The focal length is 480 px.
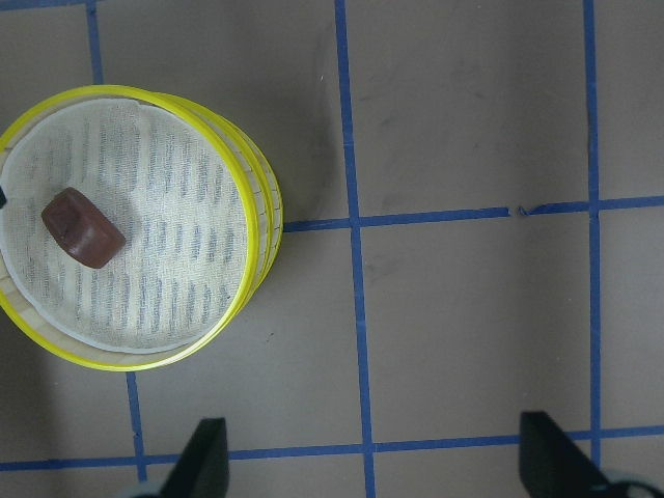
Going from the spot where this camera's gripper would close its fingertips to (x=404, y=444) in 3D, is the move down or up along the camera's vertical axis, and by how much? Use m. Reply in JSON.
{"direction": "down", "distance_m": 0.151}

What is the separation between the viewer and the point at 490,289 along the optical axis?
48.8 cm

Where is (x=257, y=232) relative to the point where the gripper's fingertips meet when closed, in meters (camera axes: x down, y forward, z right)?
(-0.070, 0.201, -0.071)

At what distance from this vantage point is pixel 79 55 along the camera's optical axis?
0.47 m

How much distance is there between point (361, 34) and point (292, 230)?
202 mm

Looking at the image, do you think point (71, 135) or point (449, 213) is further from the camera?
point (449, 213)

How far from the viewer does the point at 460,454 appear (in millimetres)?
508

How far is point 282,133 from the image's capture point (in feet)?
1.55

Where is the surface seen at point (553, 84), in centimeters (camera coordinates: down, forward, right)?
(-15.6, 46.3, 20.8)

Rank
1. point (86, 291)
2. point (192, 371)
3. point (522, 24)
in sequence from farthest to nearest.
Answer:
point (192, 371), point (522, 24), point (86, 291)

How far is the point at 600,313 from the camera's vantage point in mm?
488

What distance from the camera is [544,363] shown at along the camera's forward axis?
19.51 inches

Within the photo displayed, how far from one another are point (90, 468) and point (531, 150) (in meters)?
0.57

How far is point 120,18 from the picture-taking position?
46.4 centimetres

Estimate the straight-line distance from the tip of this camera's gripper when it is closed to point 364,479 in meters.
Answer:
0.40

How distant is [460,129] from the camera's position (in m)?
0.47

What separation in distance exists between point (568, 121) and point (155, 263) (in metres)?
0.41

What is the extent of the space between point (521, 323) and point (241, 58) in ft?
1.26

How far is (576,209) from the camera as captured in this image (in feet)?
1.56

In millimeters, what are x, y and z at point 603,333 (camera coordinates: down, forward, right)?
(90, 490, 272)

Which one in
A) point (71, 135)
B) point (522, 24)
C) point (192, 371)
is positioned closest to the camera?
point (71, 135)

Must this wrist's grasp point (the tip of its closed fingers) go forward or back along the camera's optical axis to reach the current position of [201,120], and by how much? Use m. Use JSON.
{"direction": "forward", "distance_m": 0.189}

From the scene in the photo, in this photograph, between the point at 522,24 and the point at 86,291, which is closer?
the point at 86,291

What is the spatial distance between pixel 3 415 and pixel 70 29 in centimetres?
41.1

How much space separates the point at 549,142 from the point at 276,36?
28.5 cm

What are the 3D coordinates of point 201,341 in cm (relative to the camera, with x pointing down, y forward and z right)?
(7.5, 37.2, -10.6)

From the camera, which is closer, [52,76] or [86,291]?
[86,291]
